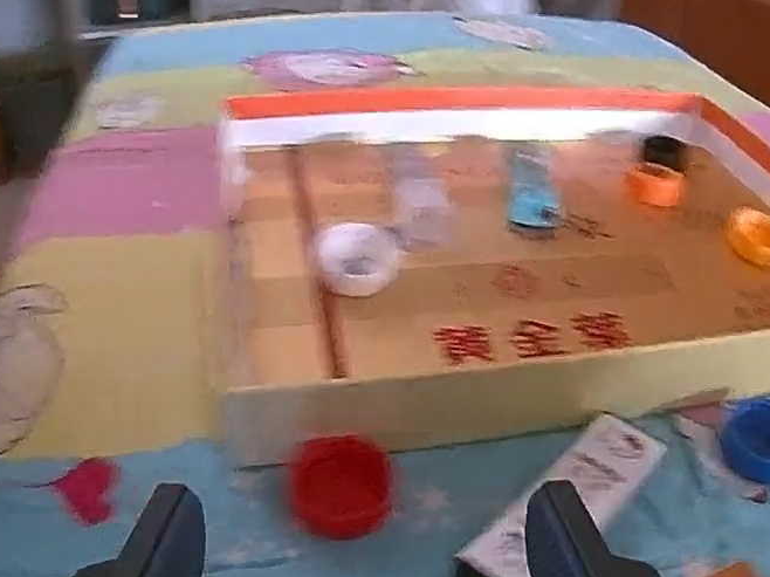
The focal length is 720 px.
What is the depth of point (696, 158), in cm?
39.1
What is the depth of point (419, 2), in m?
1.621
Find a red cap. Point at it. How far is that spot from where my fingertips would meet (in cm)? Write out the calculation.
Where the fingertips would meet: pixel (369, 498), depth ≈ 13.1 cm
Red cap: pixel (339, 486), depth ≈ 20.1 cm
Forward = object depth - fingertip depth = 20.1 - 13.1 = 7.0 cm
Right of the fingertips ≈ -0.9 cm
Down from the fingertips ≈ 1.5 cm
Total distance = sqrt(forward^2 + right^2 + down^2) = sqrt(7.0^2 + (-0.9)^2 + 1.5^2) = 7.2 cm
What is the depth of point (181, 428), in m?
0.223
